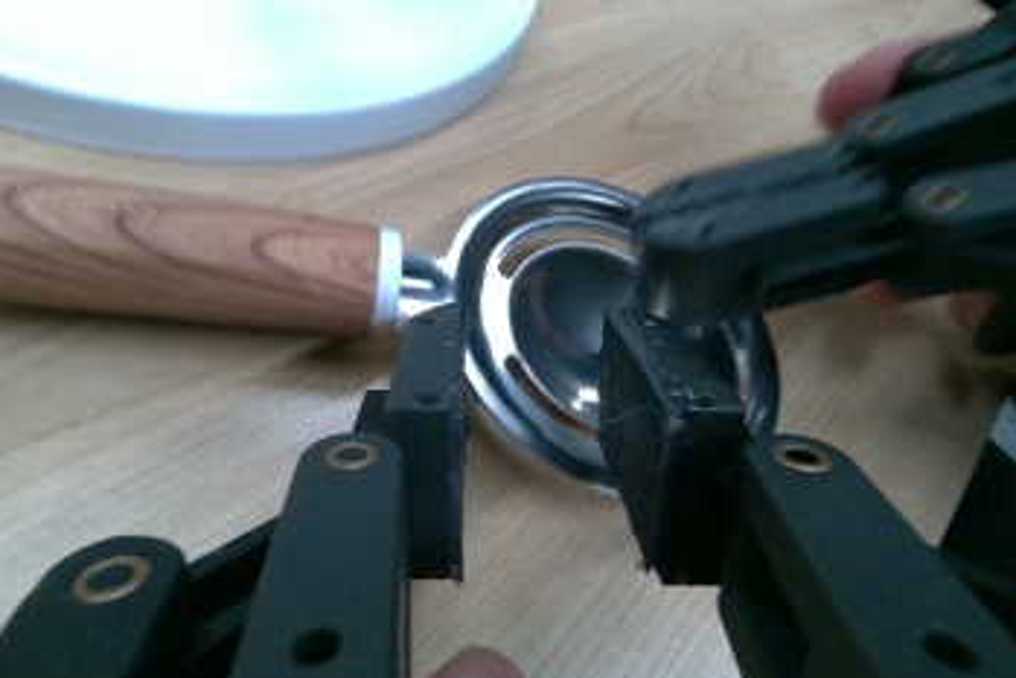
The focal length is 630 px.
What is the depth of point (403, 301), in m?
0.10
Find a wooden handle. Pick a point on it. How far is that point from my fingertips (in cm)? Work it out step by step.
Where the fingertips would meet: at (528, 360), depth ~ 11.2 cm
Wooden handle: at (1, 234), depth ~ 9.0 cm
Ahead = object depth - fingertip depth = 9.0 - 11.2 = -2.2 cm
Right of the fingertips ~ -7.7 cm
Down from the fingertips ~ -1.9 cm
Total distance = sqrt(ahead**2 + right**2 + down**2) = sqrt((-2.2)**2 + (-7.7)**2 + (-1.9)**2) = 8.2 cm
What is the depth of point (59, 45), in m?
0.12
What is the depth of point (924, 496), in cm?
14.9
